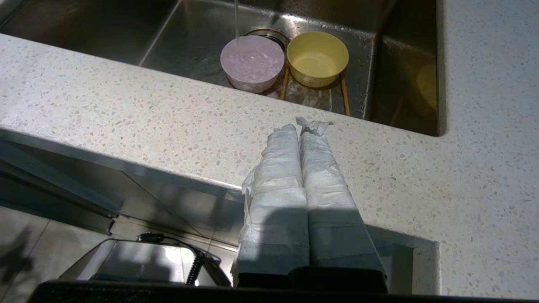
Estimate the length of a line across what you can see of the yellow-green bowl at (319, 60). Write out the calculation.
Actual span ~ 11.9 cm
Endpoints: (311, 31), (326, 86)
Apparent span = sqrt((326 - 311)**2 + (86 - 31)**2) = 57 px
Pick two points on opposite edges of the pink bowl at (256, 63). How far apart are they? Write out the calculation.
Actual span ~ 12.2 cm
Endpoints: (220, 55), (281, 70)
Apparent span = sqrt((281 - 220)**2 + (70 - 55)**2) = 63 px
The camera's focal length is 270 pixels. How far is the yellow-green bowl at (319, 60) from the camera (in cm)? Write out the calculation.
Distance = focal length * actual span / apparent span = 270 * 11.9 / 57 = 56.4 cm
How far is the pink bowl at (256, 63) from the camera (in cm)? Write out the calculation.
Distance = focal length * actual span / apparent span = 270 * 12.2 / 63 = 52.3 cm
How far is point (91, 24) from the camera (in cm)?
43.9
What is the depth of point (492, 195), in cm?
22.2
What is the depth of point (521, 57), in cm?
29.5
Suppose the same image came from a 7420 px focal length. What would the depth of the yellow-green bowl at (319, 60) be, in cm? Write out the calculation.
Distance = focal length * actual span / apparent span = 7420 * 11.9 / 57 = 1549.1 cm
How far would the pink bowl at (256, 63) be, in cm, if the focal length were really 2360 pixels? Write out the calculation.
Distance = focal length * actual span / apparent span = 2360 * 12.2 / 63 = 457.0 cm
